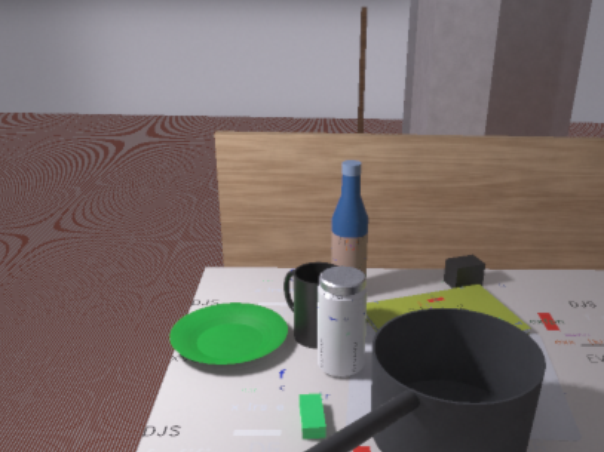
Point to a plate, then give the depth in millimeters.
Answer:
(229, 332), 978 millimeters

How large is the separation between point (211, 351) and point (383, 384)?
323 millimetres

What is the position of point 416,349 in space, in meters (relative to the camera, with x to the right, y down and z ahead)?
(0.151, 0.163, 0.831)

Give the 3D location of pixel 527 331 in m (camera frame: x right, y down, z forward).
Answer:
(0.351, 0.164, 0.966)

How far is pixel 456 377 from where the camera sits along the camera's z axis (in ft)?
2.78

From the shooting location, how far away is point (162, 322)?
93.86 inches

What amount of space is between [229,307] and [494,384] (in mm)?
430

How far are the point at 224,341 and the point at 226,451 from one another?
0.23 m

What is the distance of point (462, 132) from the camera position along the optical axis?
2431 millimetres

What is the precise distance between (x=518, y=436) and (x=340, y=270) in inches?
12.25

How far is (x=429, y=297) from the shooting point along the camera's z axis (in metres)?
1.06

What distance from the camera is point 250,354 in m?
0.92

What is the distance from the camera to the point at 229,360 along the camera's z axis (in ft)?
2.93

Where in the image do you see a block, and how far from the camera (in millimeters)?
[312,417], 770 millimeters

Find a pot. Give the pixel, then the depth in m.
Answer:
(454,372), 0.846 m

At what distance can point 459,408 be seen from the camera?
25.09 inches

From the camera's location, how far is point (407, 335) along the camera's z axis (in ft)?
2.68
